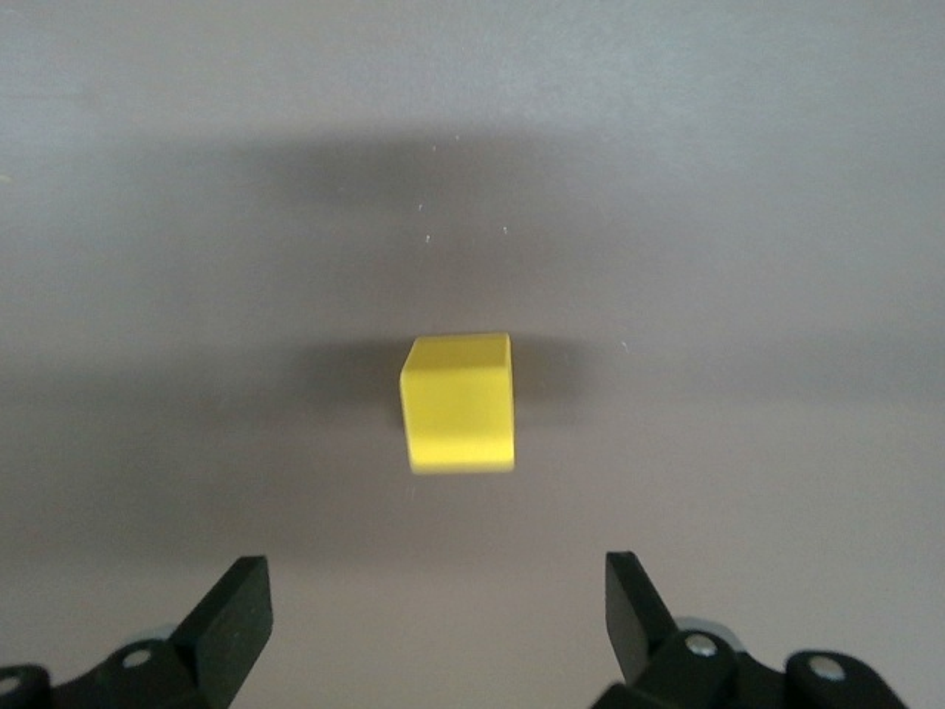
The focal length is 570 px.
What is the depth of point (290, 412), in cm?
32.8
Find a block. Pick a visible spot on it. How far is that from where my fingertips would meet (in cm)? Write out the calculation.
Where the fingertips would meet: pixel (438, 564), depth ≈ 16.4 cm
Block: pixel (459, 403), depth ≈ 26.7 cm
Forward = object depth − fingertip depth = 26.7 − 16.4 = 10.3 cm
Right of the fingertips ≈ 0.3 cm
Down from the fingertips ≈ -3.8 cm
Straight-line distance = √(forward² + right² + down²) = √(10.3² + 0.3² + (-3.8)²) = 11.0 cm
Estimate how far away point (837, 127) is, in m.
0.26
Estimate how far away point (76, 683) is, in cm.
10.5
